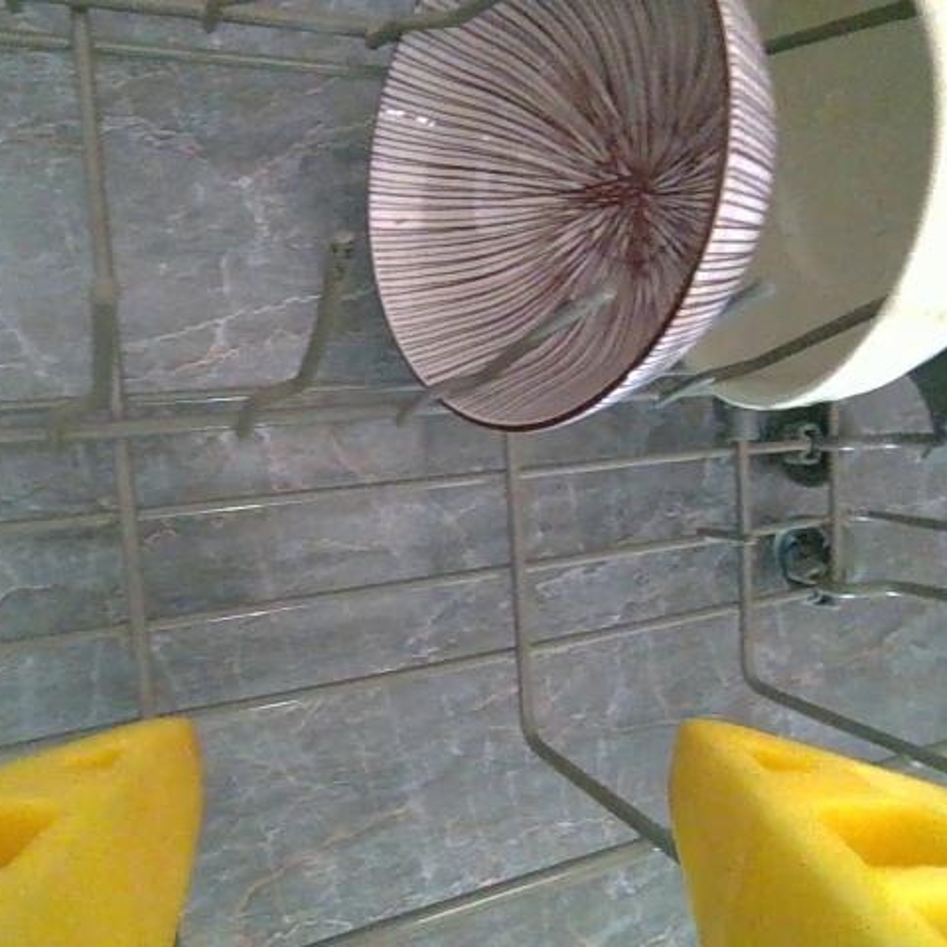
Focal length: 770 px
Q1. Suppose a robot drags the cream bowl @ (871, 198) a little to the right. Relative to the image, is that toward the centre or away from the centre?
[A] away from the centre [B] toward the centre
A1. A

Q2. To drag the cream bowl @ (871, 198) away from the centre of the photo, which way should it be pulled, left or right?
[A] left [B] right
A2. B

